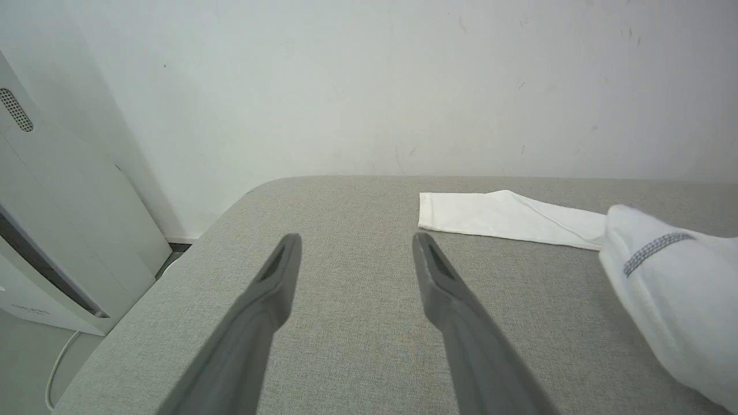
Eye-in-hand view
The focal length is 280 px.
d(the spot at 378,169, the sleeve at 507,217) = 383 millimetres
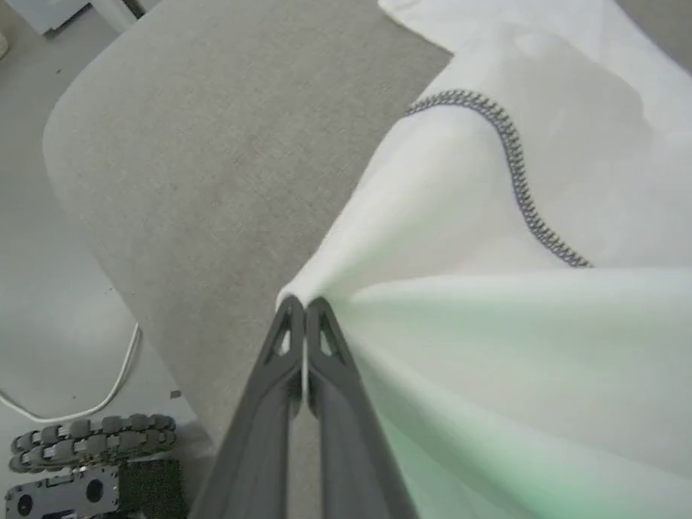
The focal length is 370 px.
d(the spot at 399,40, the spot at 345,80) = 56 millimetres
